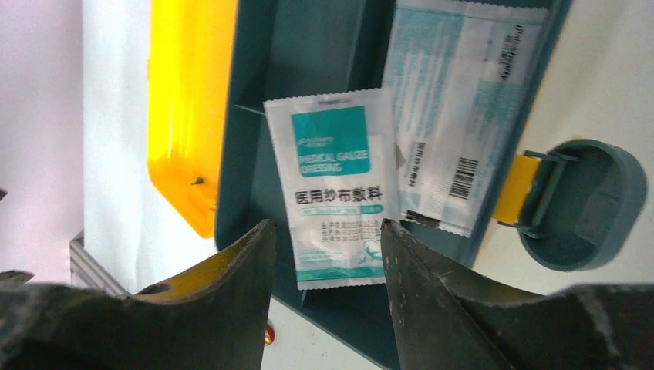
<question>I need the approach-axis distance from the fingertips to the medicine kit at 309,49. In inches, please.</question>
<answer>Roughly 3.9 in.</answer>
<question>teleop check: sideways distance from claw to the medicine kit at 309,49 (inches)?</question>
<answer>0.4 in to the left.</answer>
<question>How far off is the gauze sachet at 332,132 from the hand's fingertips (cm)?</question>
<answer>Roughly 4.3 cm.</answer>
